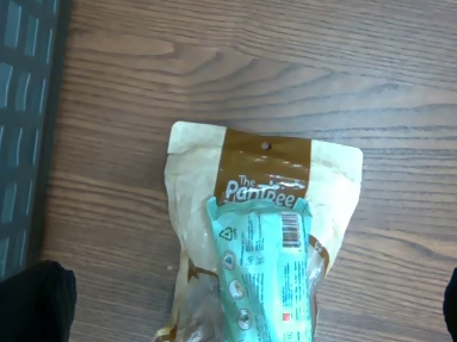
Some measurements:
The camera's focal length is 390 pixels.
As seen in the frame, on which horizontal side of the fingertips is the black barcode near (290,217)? right
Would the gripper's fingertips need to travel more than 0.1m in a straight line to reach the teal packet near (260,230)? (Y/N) Y
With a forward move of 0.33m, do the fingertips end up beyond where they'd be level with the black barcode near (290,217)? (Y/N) Y
